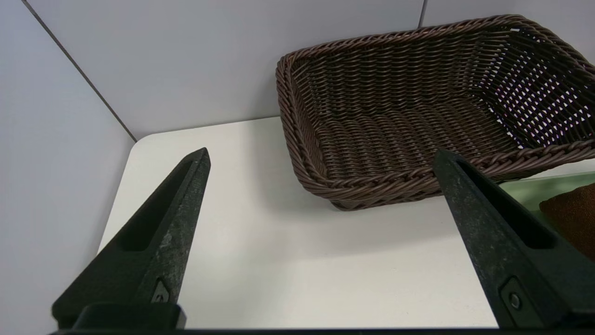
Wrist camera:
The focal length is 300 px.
Q: Which has the larger distance to the camera, the spot at pixel <252, 123> or the spot at pixel <221, 216>?
A: spot at pixel <252, 123>
Q: Which has the larger distance to the camera, the spot at pixel <88, 164> or the spot at pixel <21, 112>?
A: spot at pixel <88, 164>
Q: Which has the larger distance to the camera, the spot at pixel <459, 208> or the spot at pixel <534, 20>?
A: spot at pixel <534, 20>
Q: Distance of the spot at pixel <137, 180> from the lens in centimeters? No need to be exact. Leave out the unit.
A: 39
